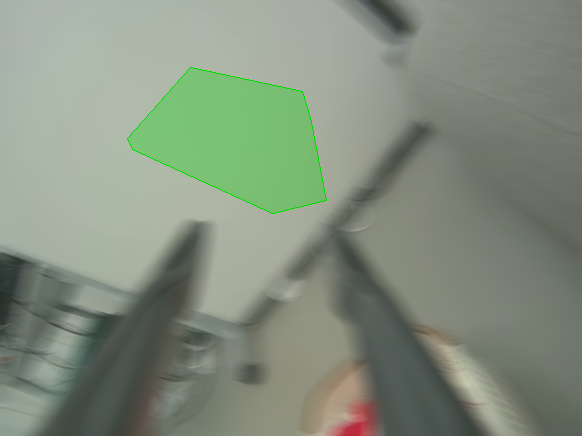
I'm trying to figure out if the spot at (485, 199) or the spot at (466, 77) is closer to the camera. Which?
The spot at (466, 77) is closer to the camera.
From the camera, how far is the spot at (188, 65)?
It's 60.1 centimeters away.
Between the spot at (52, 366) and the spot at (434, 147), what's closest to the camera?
Going with the spot at (434, 147).
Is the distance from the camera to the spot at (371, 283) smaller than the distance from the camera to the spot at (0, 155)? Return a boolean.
true
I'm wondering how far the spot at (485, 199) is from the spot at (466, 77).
38.6 centimeters or so.
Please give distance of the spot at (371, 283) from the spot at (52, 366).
They're about 180.7 centimeters apart.
